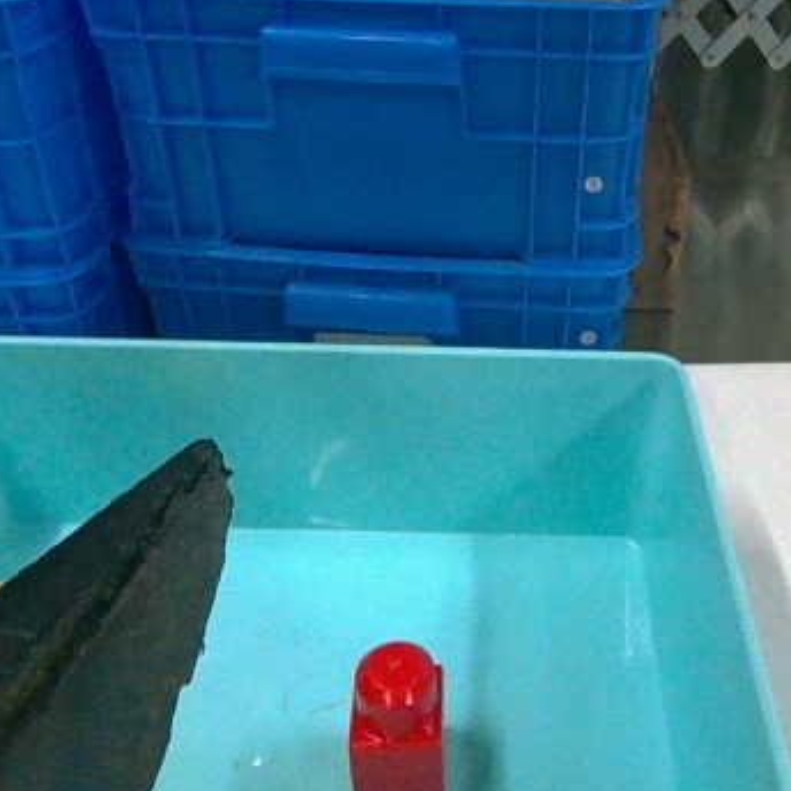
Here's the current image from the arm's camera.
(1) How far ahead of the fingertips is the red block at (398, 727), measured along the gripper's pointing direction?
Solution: 10.4 cm
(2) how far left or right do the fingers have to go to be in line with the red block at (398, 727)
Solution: 5.2 cm to the left
